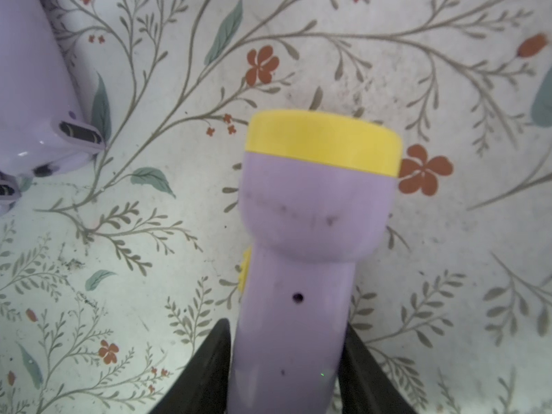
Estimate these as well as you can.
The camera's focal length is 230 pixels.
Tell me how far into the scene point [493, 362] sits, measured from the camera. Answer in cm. around 8 centimeters
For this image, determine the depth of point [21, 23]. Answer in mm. around 108 millimeters
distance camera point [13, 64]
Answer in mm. around 104 millimeters
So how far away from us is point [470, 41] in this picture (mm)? around 78 millimeters
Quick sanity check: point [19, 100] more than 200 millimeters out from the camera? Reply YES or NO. NO
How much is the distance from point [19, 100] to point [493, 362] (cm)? around 21 centimeters
